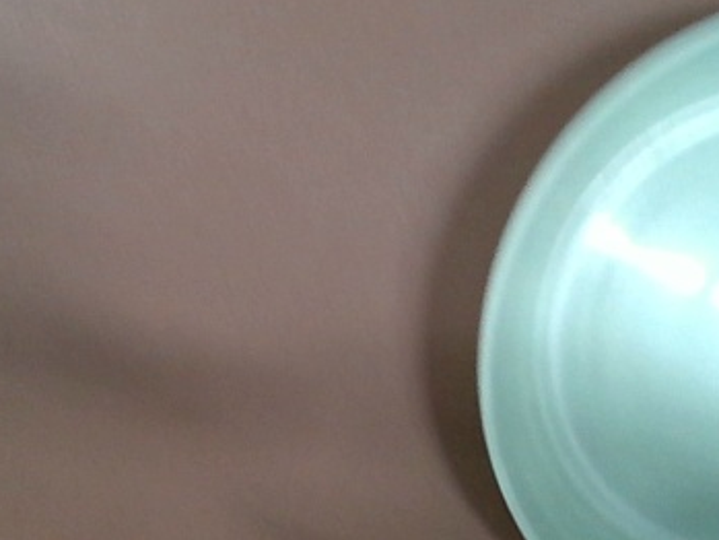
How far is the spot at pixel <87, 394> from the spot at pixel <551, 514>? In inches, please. 6 inches.
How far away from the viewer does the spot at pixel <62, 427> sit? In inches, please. 9 inches.
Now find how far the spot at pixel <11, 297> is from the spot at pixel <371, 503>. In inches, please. 5 inches.
